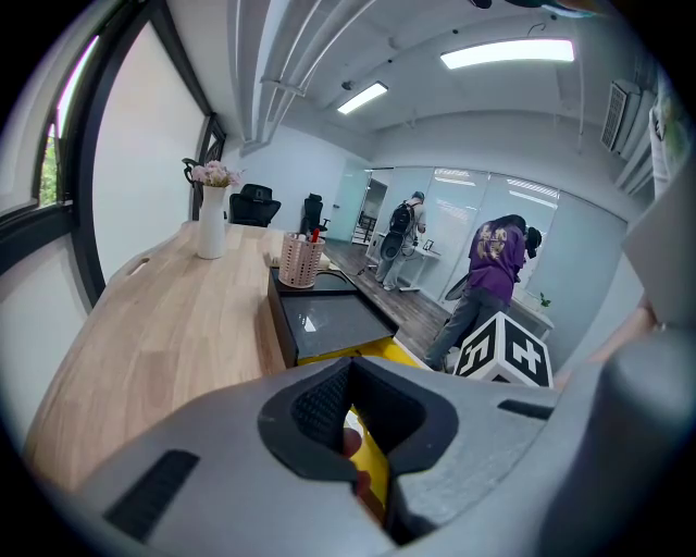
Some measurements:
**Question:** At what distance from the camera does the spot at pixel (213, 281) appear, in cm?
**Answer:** Roughly 37.0 cm

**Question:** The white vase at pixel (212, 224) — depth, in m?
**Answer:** Roughly 0.423 m

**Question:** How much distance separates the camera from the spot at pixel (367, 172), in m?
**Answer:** Roughly 4.088 m

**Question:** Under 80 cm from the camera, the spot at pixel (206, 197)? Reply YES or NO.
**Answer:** YES

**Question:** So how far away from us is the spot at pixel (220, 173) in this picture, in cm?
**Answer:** Roughly 36.0 cm

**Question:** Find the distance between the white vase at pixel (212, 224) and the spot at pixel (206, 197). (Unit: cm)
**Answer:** Roughly 8.8 cm

